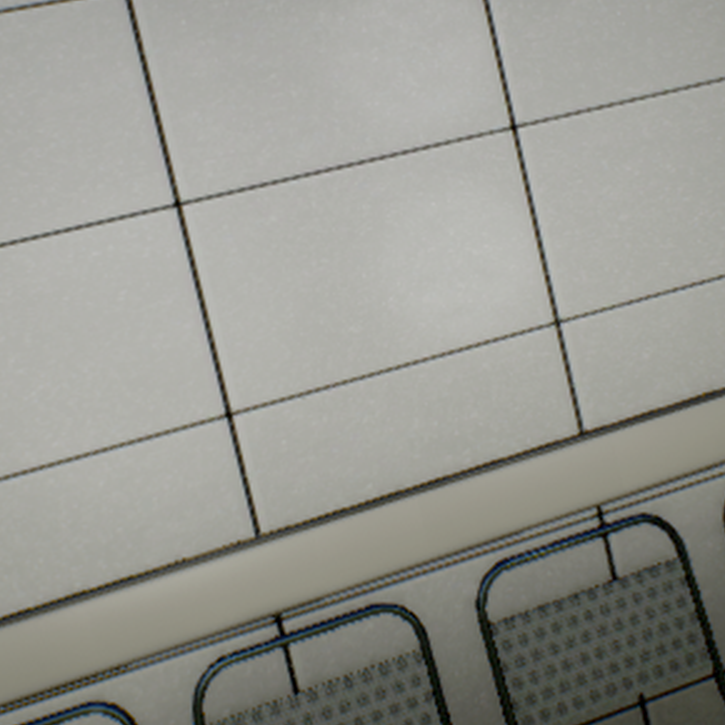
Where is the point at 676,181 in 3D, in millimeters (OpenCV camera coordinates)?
(788, -464, 1977)

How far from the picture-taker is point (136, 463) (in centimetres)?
184

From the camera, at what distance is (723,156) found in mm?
1990

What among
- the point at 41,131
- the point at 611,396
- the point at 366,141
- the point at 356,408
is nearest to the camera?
the point at 41,131

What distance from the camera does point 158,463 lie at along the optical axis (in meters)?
1.85

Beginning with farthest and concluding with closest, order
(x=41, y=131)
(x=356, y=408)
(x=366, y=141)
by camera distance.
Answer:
(x=356, y=408), (x=366, y=141), (x=41, y=131)

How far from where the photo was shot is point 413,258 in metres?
1.88

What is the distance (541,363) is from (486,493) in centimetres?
33

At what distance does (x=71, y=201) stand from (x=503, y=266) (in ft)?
3.31

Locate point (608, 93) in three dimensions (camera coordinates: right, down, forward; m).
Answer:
(0.61, -0.67, 1.90)

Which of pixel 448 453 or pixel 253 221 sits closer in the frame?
pixel 253 221

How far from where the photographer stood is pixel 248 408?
6.12 ft

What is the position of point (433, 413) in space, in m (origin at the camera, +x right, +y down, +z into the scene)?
(0.17, 0.10, 1.96)

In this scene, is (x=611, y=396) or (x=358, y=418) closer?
(x=358, y=418)

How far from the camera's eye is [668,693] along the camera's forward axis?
223 cm

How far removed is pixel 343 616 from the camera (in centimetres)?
195

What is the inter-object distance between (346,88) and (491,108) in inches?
14.0

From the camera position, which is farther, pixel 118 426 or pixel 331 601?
pixel 331 601

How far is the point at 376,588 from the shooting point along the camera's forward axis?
2.01 meters

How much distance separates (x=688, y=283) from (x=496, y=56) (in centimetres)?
76

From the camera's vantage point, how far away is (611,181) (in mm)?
1941

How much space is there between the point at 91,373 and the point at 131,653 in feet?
1.98

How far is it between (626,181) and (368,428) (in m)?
0.87
